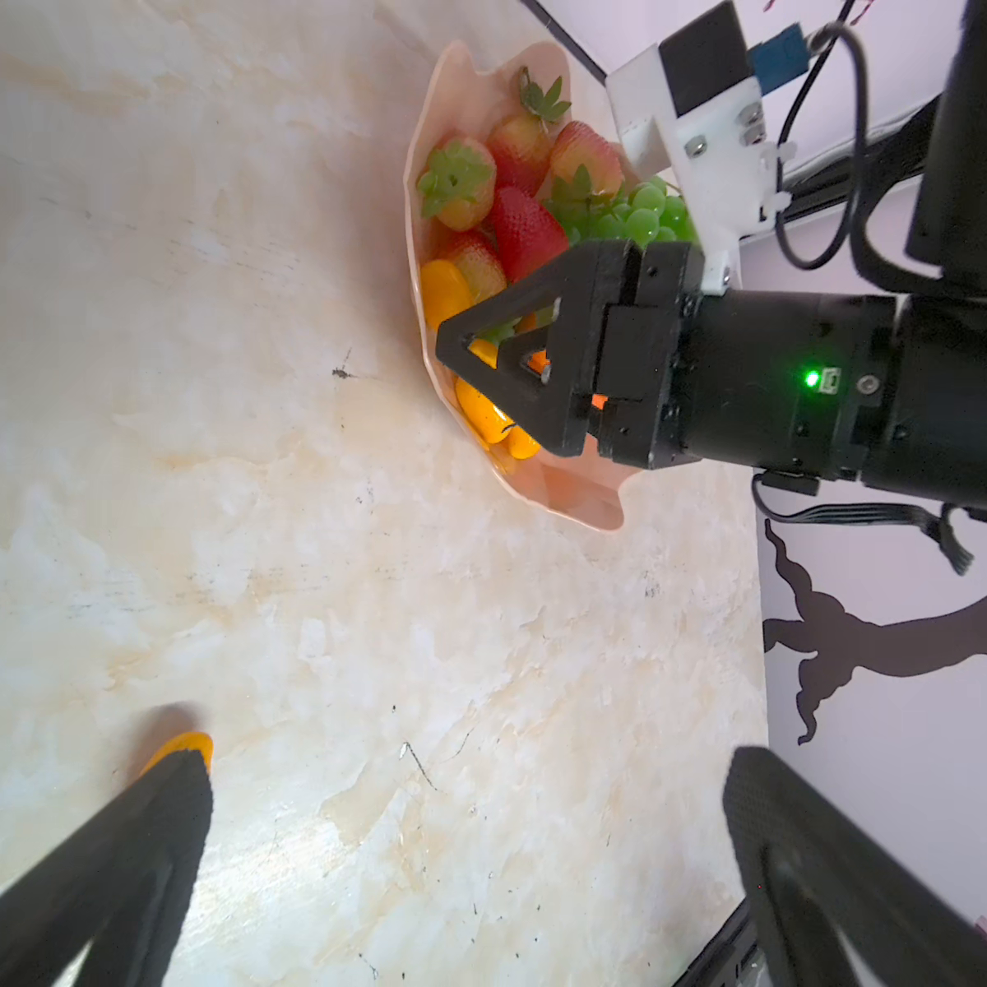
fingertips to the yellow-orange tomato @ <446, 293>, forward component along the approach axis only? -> 8.3 inches
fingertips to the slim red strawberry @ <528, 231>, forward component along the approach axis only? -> 9.7 inches
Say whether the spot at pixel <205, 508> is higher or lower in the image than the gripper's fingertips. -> higher
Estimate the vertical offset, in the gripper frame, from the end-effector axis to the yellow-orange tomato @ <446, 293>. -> 1.6 inches up
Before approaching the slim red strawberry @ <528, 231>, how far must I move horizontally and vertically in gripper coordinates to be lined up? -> 1.4 inches to the right, 2.5 inches up
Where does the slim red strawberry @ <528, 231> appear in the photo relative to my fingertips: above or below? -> above
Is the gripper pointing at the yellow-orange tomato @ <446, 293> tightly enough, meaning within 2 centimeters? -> nope
